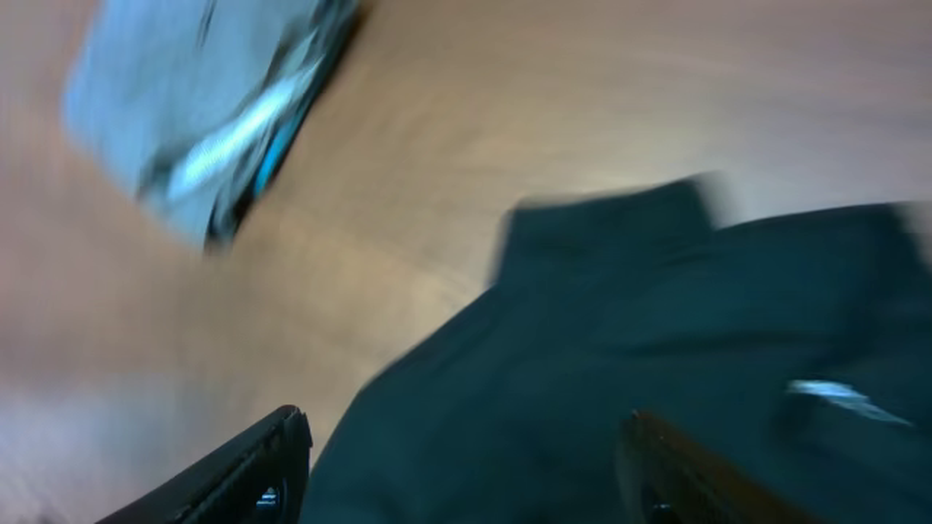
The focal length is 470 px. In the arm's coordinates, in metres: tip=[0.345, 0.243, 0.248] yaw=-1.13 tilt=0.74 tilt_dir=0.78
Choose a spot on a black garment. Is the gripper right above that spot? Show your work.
Black garment: pixel (656, 313)
Going straight down, the gripper lands at: (570, 398)
Offset right in the image: about 0.061 m
Offset up in the image: about 0.057 m
Image right, in the arm's axes = (cos(yaw), sin(yaw)) = (cos(-1.13), sin(-1.13)) = (0.427, -0.904)
Image up, in the arm's axes = (-sin(yaw), cos(yaw)) = (0.904, 0.427)
Move = offset right * image right + offset up * image up = 0.061 * (0.427, -0.904) + 0.057 * (0.904, 0.427) = (0.078, -0.031) m
New position = tip + move = (0.345, 0.243) + (0.078, -0.031) = (0.423, 0.212) m
Length of the move = sqrt(0.078^2 + (-0.031)^2) = 0.084 m
Lined up (within 0.02 m)? 0.084 >= 0.02, so no
